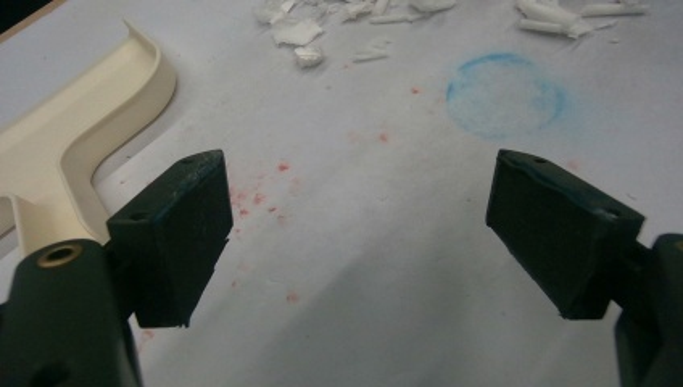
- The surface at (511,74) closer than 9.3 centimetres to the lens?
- No
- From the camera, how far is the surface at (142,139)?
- About 19.0 centimetres
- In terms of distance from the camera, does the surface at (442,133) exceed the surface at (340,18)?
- No
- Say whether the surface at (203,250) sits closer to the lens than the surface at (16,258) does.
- Yes
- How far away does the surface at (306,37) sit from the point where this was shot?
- About 20.0 centimetres
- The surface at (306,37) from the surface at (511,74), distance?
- About 11.2 centimetres
